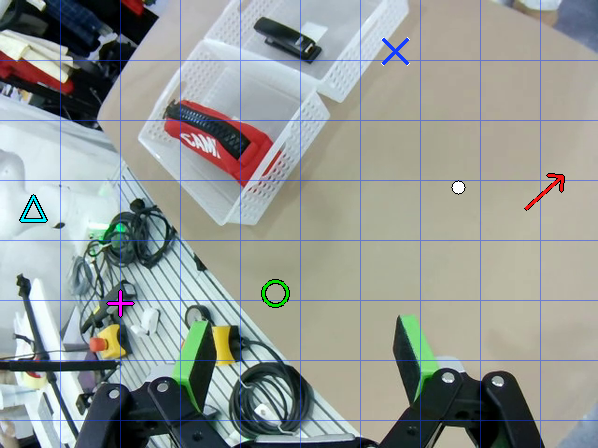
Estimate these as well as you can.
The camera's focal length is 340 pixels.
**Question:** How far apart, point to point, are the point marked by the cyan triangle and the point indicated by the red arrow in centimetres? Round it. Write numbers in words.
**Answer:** one hundred two centimetres

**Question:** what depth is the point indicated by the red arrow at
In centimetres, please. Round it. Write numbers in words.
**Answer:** thirty centimetres

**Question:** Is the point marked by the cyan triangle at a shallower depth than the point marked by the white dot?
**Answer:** nope

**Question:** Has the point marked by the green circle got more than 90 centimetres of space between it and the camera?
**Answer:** nope

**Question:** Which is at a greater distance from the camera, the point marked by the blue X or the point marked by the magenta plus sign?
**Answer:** the point marked by the magenta plus sign

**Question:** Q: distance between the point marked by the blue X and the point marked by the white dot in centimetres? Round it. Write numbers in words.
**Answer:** twenty-two centimetres

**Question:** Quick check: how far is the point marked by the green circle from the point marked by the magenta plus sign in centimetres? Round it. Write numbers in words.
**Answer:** fifty-six centimetres

